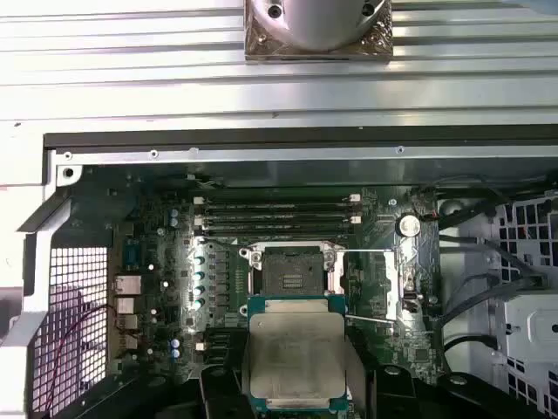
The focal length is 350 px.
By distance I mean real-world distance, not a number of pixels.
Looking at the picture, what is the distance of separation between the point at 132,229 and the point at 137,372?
0.135m

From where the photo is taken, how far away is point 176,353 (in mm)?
323

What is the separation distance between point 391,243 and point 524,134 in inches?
6.45

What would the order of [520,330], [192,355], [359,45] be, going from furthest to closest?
[359,45], [192,355], [520,330]

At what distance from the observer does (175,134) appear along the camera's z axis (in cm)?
19.4

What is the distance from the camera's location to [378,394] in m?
0.097

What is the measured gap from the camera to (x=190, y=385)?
0.108 metres

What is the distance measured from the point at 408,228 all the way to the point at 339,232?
0.066 metres

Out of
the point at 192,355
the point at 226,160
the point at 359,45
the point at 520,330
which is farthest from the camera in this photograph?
the point at 359,45

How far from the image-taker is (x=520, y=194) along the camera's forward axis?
31.3cm

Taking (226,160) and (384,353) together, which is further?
(384,353)

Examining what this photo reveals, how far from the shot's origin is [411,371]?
32.6 cm

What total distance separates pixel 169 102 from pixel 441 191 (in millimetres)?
301

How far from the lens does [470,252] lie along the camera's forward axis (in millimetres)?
347

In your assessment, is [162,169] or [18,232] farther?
[162,169]

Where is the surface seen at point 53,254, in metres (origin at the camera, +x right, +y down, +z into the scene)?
(-0.152, 0.028, 0.233)

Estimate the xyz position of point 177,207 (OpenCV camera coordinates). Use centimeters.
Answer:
(-9.8, -0.6, 34.1)

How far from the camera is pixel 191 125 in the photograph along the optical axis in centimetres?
37.1

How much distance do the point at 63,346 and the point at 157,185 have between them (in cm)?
14.7

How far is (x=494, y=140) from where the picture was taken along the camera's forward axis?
191 mm

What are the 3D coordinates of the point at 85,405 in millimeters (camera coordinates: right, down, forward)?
(-145, 145, 259)

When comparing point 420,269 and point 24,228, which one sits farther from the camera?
point 420,269

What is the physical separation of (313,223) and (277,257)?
4.8 cm
